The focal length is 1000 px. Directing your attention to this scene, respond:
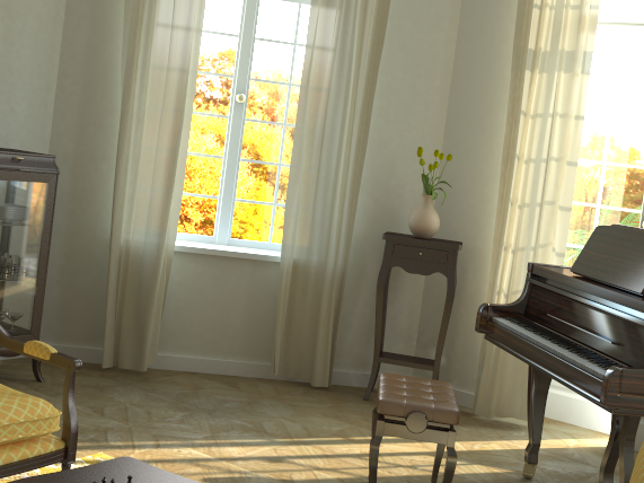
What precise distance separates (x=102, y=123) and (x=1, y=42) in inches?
33.6

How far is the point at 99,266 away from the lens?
6.71 metres

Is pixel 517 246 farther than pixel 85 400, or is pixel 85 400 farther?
pixel 517 246

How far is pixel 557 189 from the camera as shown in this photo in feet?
21.3

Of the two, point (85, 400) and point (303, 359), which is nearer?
point (85, 400)

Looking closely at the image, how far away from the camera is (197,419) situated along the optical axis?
18.9 feet

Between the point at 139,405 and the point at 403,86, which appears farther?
the point at 403,86

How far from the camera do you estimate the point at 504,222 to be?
21.9ft

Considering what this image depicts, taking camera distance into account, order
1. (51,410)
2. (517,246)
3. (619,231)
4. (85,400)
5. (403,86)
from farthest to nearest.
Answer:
(403,86), (517,246), (85,400), (619,231), (51,410)

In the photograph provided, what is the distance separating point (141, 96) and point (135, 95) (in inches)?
2.0

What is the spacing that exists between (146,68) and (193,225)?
1234 mm

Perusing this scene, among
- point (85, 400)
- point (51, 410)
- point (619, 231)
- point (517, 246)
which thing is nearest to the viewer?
point (51, 410)

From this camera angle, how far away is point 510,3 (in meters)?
6.78

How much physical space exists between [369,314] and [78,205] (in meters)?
2.15

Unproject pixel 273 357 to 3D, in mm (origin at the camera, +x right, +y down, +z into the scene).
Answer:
(-330, 779, 6803)

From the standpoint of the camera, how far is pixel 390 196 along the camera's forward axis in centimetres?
704

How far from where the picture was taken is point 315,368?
684 cm

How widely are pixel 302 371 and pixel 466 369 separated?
113 cm

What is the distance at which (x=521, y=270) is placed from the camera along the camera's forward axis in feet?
21.5

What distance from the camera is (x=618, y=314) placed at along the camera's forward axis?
4438 mm

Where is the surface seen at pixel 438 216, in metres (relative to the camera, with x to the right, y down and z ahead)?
(0.78, -0.17, 6.74)

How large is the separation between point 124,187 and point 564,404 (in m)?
3.30

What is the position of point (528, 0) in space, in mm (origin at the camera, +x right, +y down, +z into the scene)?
(1352, -1579, 6541)
